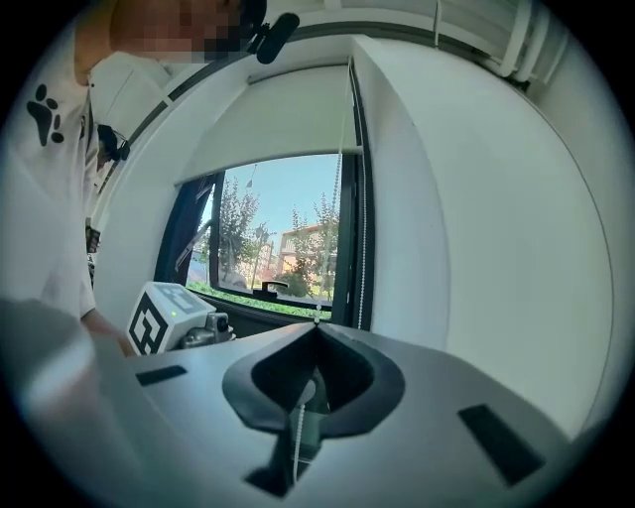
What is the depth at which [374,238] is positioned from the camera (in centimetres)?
30.3

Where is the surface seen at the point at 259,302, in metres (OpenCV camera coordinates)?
(-0.260, 0.221, 0.624)

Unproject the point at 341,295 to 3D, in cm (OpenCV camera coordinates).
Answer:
(5.3, 9.4, 32.2)

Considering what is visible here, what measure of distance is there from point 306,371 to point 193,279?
0.779 meters

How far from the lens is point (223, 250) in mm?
652

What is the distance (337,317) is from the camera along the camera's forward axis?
1.023 feet

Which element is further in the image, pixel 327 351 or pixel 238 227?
pixel 238 227

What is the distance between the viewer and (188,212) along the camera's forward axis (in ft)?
1.757

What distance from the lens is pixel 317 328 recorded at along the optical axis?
9.6 centimetres

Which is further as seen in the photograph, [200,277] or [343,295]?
[200,277]

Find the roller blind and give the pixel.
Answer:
[267, 119]

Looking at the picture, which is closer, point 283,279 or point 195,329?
point 195,329

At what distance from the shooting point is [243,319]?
1.162 ft

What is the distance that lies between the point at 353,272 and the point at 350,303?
0.070m

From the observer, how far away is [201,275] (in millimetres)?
641

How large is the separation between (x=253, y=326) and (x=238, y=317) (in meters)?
0.050

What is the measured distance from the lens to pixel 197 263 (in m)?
0.616

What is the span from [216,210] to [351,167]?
25.82 inches
